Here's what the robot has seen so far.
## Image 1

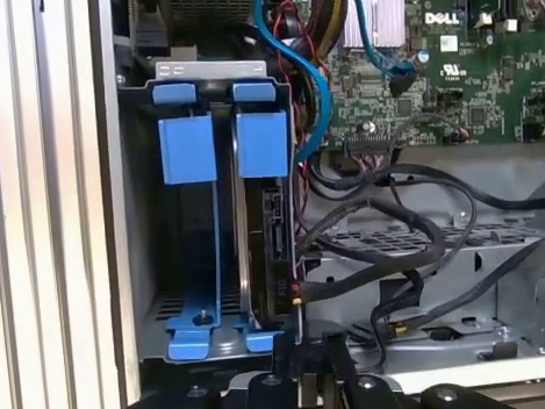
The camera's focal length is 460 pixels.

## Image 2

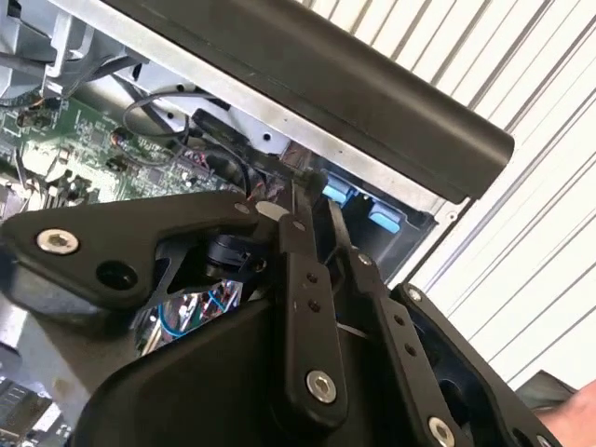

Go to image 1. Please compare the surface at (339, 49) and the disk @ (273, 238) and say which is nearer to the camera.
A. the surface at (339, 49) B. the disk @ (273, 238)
B.
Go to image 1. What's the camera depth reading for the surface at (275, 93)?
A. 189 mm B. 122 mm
A.
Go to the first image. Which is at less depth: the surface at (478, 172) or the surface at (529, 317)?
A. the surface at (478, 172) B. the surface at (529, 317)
B.
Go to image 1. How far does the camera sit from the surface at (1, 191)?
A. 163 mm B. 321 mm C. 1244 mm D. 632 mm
B.
